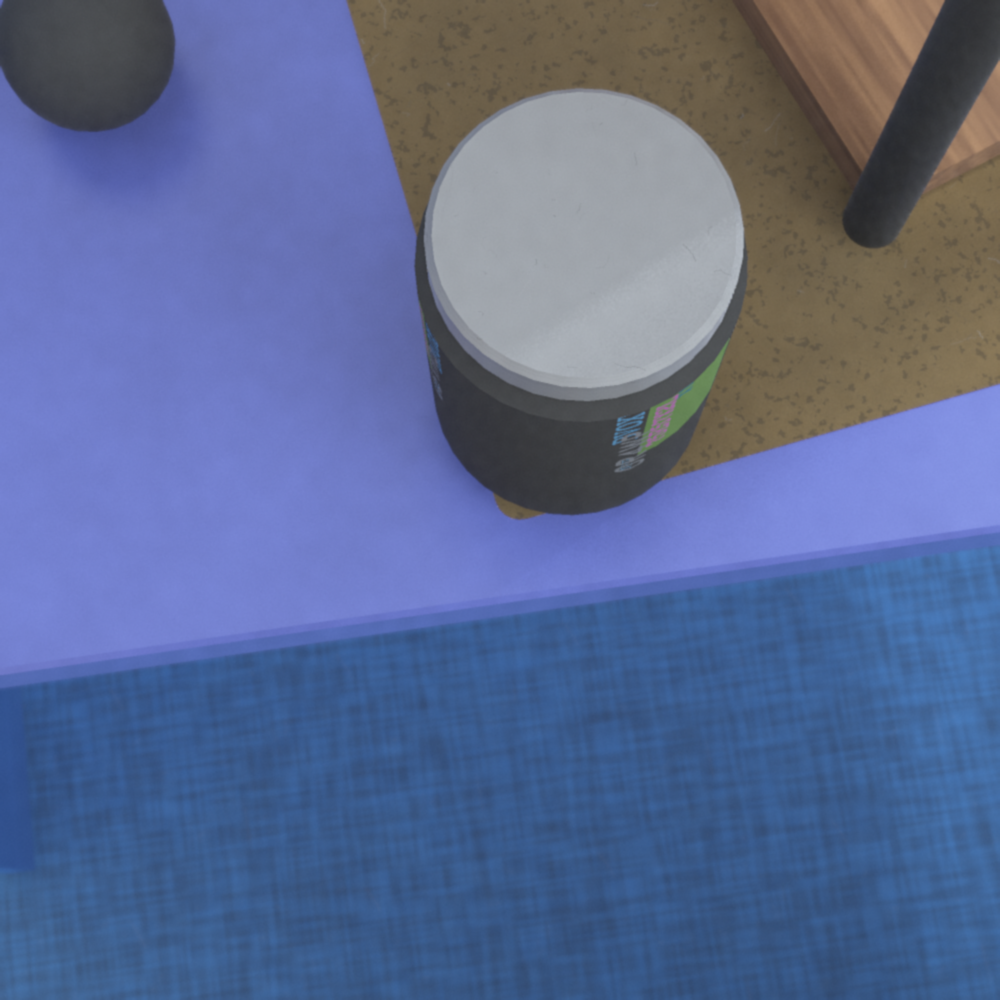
Question: Is it the jar seen at (x=577, y=296) or the ball seen at (x=87, y=59) that's closer to the camera?
Answer: jar

Question: How far into the scene is the point at (x=132, y=45), counting from the camera? Give it in centimeters. Digits only.
Answer: 52.4

Question: i need the depth for the point at (x=265, y=769)
Give it in centimeters. Digits only.
Answer: 142.6

Question: Work out which of the point at (x=532, y=121) and the point at (x=342, y=504) is closer to the camera.
Answer: point at (x=532, y=121)

Question: Which one is less deep in the scene, the point at (x=633, y=338) or the point at (x=737, y=346)?
Answer: point at (x=633, y=338)

Question: Is the point at (x=430, y=154) more than 110 cm from where the picture was taken? Return a boolean.
Answer: false

Question: Please give distance of the jar seen at (x=577, y=296) from the ball seen at (x=87, y=59). Give it in centimeters. Digits only.
Answer: 20.1

